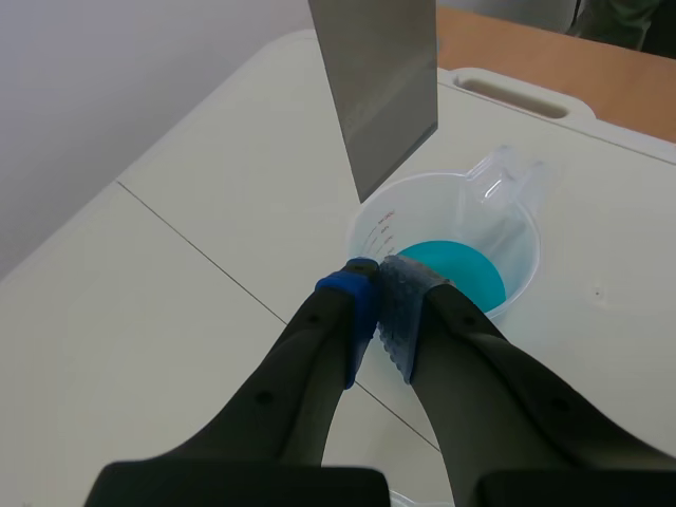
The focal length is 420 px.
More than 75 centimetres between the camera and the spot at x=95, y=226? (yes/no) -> no
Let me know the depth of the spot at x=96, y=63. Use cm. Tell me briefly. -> I'd say 46.7 centimetres.
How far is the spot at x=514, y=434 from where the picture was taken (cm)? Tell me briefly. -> About 6.9 centimetres from the camera.
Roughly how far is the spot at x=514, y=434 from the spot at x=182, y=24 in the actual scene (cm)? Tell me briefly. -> The distance is about 59.9 centimetres.
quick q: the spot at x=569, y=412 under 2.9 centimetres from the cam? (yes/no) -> no
